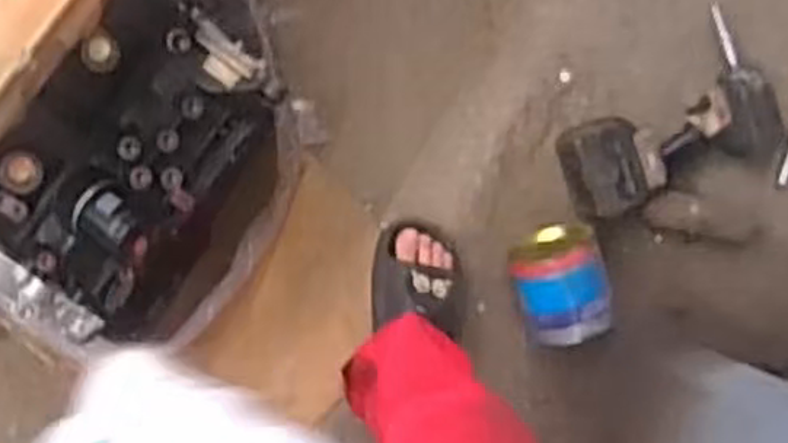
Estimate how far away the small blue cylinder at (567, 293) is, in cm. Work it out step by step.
Edges: (561, 224), (561, 348)
Actual size ≈ 16.1 cm
Size in the image = 348 - 224 = 124 px
Focal length ≈ 1000 px
Depth = focal length · actual size / size in the image = 1000 · 16.1 / 124 = 129.8 cm
